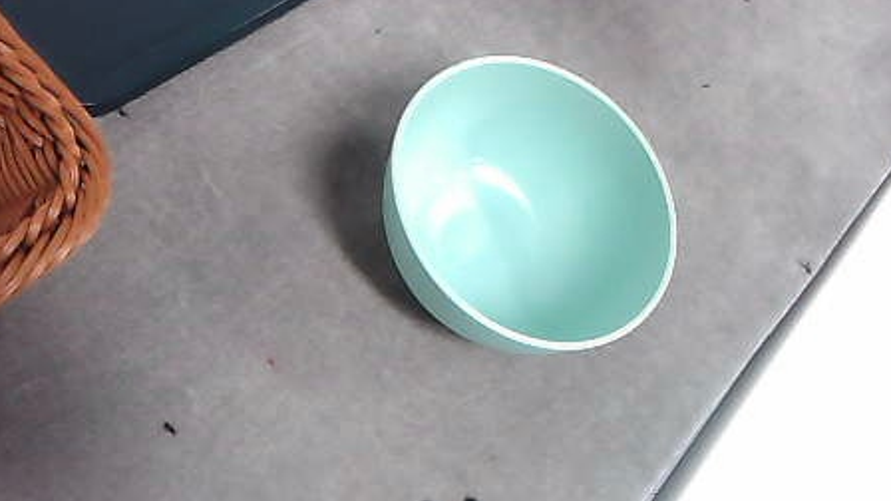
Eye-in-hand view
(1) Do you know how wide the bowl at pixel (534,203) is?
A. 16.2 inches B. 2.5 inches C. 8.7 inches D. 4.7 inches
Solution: D
